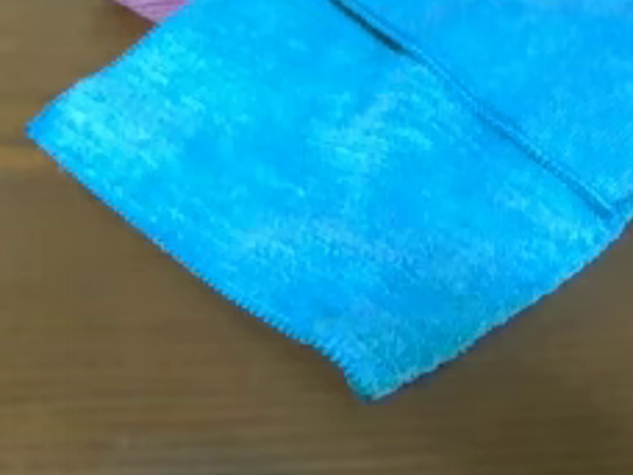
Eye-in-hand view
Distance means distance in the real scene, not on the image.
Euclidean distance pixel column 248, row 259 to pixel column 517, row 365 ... 90 millimeters
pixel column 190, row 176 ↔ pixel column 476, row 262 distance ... 102 millimeters
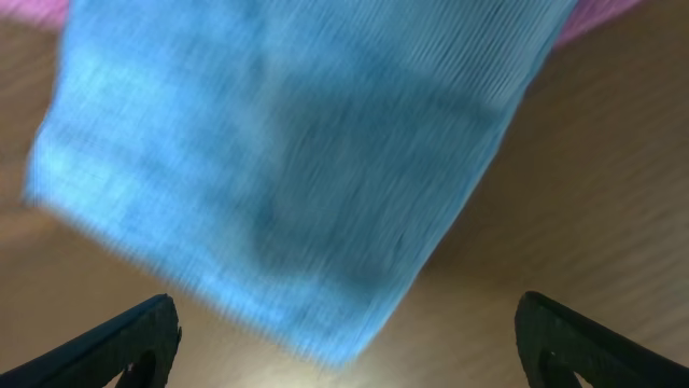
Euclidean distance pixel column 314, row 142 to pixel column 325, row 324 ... 70 millimeters
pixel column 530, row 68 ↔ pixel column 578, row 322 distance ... 85 millimeters
